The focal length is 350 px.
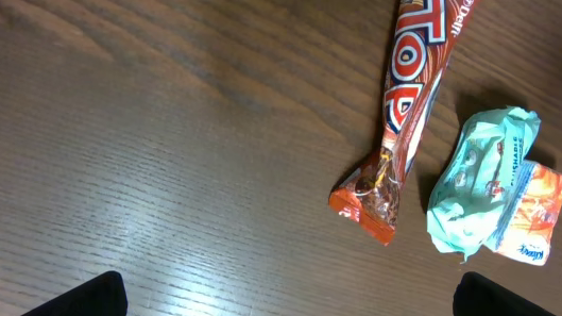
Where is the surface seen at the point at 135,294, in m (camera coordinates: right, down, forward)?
(-0.105, 0.098, 0.247)

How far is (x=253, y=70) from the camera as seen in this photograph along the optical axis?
0.766 feet

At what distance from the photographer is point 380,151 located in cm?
22.4

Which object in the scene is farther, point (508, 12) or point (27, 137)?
point (508, 12)

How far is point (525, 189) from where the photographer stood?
0.805ft

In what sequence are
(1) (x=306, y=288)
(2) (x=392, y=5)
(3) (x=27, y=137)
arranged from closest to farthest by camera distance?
(3) (x=27, y=137), (2) (x=392, y=5), (1) (x=306, y=288)

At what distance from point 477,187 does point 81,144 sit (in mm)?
271

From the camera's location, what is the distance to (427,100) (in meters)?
0.23

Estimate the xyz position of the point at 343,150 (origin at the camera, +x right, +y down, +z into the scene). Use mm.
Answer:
(46, -5, 252)

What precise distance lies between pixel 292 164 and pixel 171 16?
0.12 meters

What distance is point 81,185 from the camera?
229 millimetres

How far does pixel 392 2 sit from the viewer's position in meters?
0.24

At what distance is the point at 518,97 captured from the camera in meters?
0.27

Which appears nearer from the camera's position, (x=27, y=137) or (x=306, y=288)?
(x=27, y=137)

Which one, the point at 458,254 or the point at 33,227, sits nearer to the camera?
the point at 33,227

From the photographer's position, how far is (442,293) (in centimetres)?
28.8

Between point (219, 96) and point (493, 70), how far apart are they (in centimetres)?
20.7

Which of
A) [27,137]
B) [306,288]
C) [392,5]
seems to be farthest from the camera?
[306,288]

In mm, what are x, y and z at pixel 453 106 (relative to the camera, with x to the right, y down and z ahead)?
(131, -39, 260)

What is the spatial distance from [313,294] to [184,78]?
18.7cm

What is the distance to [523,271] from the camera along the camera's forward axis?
0.30 meters

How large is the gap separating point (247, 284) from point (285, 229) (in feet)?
0.17

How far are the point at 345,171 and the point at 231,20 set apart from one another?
0.13 m
